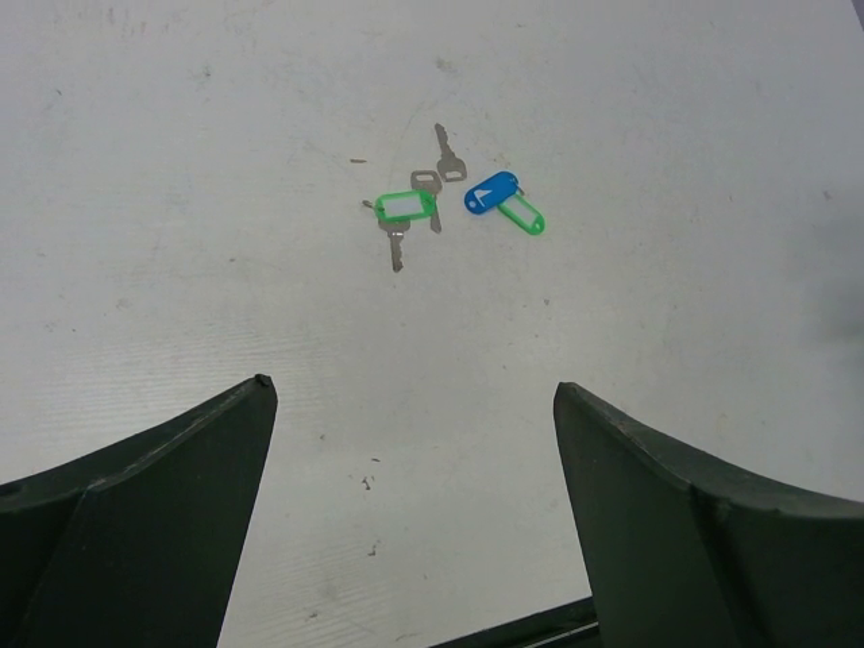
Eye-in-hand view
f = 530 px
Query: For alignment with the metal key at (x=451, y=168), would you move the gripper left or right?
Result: right
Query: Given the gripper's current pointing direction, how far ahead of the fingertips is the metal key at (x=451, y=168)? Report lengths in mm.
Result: 294 mm
